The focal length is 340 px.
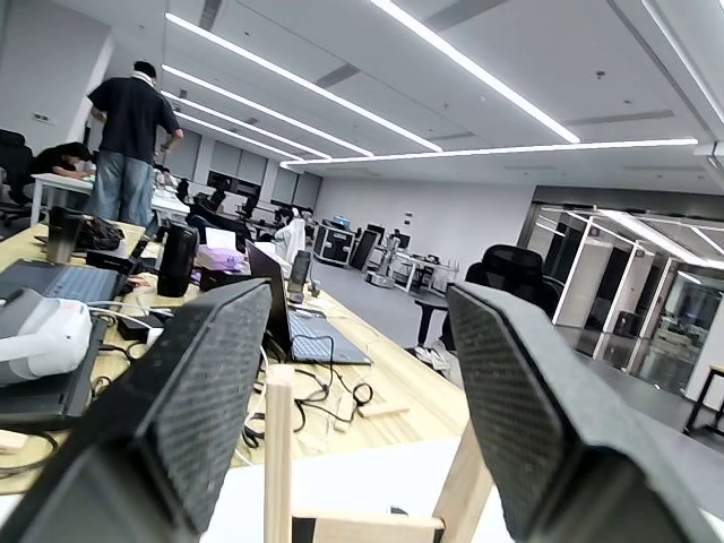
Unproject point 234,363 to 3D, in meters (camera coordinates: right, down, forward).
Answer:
(-0.028, 0.018, 0.077)

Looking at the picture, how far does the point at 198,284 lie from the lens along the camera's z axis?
1.163m

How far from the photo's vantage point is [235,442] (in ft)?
0.258

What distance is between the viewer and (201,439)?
0.207ft

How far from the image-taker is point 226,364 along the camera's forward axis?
73 mm

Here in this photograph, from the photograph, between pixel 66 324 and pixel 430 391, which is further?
pixel 430 391

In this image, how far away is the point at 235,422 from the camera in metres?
0.078

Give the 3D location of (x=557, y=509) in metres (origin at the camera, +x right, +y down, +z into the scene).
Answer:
(0.032, 0.037, 0.056)

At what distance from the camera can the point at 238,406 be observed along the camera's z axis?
0.260 feet

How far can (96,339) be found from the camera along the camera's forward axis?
0.611 m

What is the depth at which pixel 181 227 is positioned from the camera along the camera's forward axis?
973mm

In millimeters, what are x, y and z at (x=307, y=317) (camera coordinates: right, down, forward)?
(-187, 119, 1171)

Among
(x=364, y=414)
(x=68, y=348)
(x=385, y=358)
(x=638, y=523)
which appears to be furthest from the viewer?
(x=385, y=358)

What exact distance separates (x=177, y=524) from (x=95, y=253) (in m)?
1.335

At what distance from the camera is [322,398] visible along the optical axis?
68.4 cm

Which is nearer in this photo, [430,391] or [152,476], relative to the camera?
[152,476]

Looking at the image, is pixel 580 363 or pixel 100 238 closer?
pixel 580 363

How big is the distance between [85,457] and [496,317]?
0.230 ft

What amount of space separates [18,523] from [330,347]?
91.7cm

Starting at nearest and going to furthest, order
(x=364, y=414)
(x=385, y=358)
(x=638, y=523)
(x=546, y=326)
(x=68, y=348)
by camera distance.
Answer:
(x=638, y=523)
(x=546, y=326)
(x=68, y=348)
(x=364, y=414)
(x=385, y=358)

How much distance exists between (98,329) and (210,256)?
0.473 m

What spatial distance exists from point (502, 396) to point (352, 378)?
770 mm

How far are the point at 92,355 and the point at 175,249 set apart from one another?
461 millimetres
